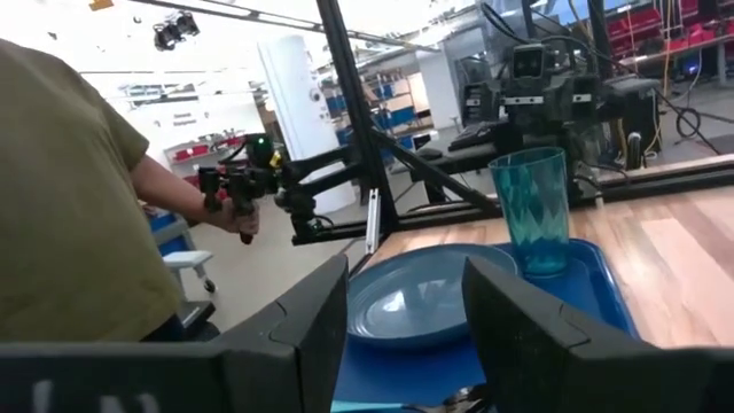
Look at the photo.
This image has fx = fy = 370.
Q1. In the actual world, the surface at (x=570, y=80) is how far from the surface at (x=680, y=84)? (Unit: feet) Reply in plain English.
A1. I get 16.6 feet.

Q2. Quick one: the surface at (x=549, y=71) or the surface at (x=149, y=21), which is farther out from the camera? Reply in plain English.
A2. Looks like the surface at (x=149, y=21).

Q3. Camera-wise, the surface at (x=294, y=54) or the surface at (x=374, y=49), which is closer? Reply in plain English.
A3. The surface at (x=294, y=54), by the look of it.

